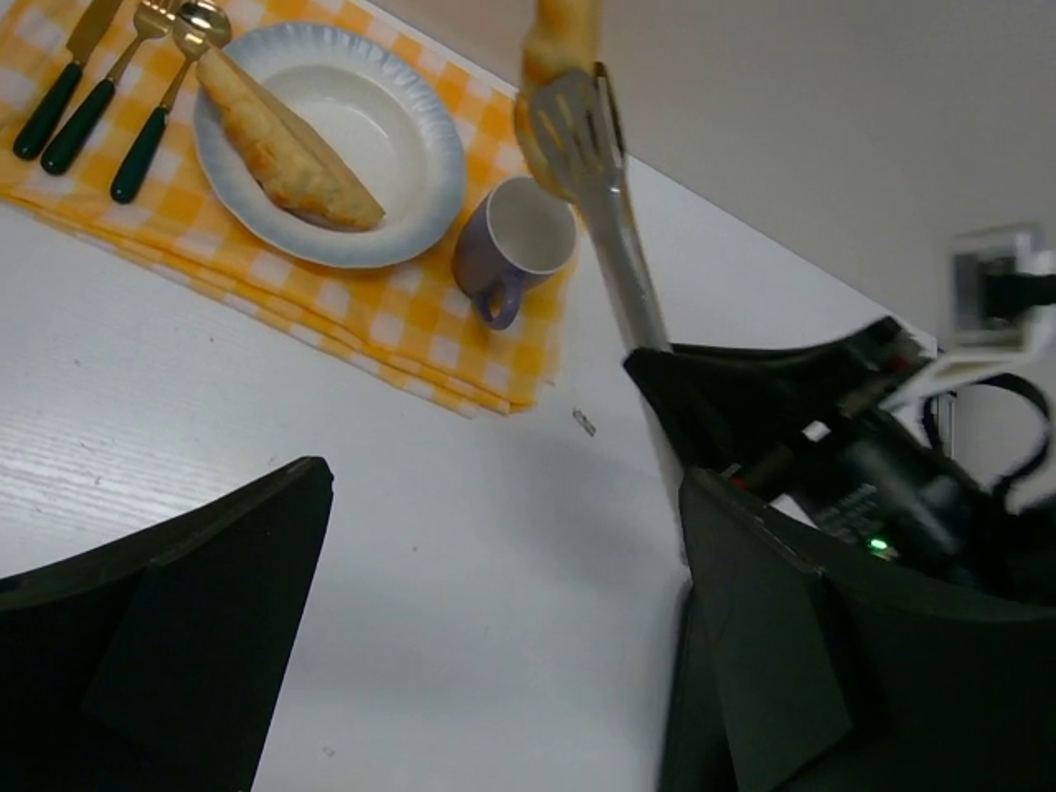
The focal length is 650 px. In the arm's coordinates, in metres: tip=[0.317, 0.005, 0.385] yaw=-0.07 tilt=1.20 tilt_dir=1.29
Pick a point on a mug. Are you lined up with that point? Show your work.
Mug: pixel (518, 238)
Going straight down, the gripper lands at: (274, 541)
Error right in the picture ≈ 0.163 m
Error up in the picture ≈ 0.254 m
Picture right, in the arm's axes = (cos(yaw), sin(yaw)) = (cos(-0.07), sin(-0.07)) = (0.998, -0.070)
Picture up, in the arm's axes = (-sin(yaw), cos(yaw)) = (0.070, 0.998)
Move = error right × picture right + error up × picture up = 0.163 × (0.998, -0.070) + 0.254 × (0.070, 0.998) = (0.180, 0.242) m
Goal = tip + move = (0.317, 0.005) + (0.180, 0.242) = (0.497, 0.247) m
Distance to move = √(0.180² + 0.242²) = 0.302 m
Lined up (within 0.02 m)? 0.302 ≥ 0.02, so no
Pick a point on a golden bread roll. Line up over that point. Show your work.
Golden bread roll: pixel (302, 174)
Going straight down, the gripper lands at: (274, 541)
Error right in the picture ≈ -0.017 m, after correcting for the viewing angle (in raw pixels, the point is right of the landing spot)
Error up in the picture ≈ 0.247 m
Picture right, in the arm's axes = (cos(yaw), sin(yaw)) = (cos(-0.07), sin(-0.07)) = (0.998, -0.070)
Picture up, in the arm's axes = (-sin(yaw), cos(yaw)) = (0.070, 0.998)
Move = error right × picture right + error up × picture up = -0.017 × (0.998, -0.070) + 0.247 × (0.070, 0.998) = (0.000, 0.248) m
Goal = tip + move = (0.317, 0.005) + (0.000, 0.248) = (0.317, 0.253) m
Distance to move = √(0.000² + 0.248²) = 0.248 m
Lined up already (within 0.02 m)? 0.248 ≥ 0.02, so no
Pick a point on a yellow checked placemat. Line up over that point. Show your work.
Yellow checked placemat: pixel (401, 322)
Going straight down, the gripper lands at: (274, 541)
Error right in the picture ≈ 0.080 m
Error up in the picture ≈ 0.178 m
Picture right, in the arm's axes = (cos(yaw), sin(yaw)) = (cos(-0.07), sin(-0.07)) = (0.998, -0.070)
Picture up, in the arm's axes = (-sin(yaw), cos(yaw)) = (0.070, 0.998)
Move = error right × picture right + error up × picture up = 0.080 × (0.998, -0.070) + 0.178 × (0.070, 0.998) = (0.092, 0.172) m
Goal = tip + move = (0.317, 0.005) + (0.092, 0.172) = (0.409, 0.177) m
Distance to move = √(0.092² + 0.172²) = 0.195 m
Lined up already (within 0.02 m)? 0.195 ≥ 0.02, so no
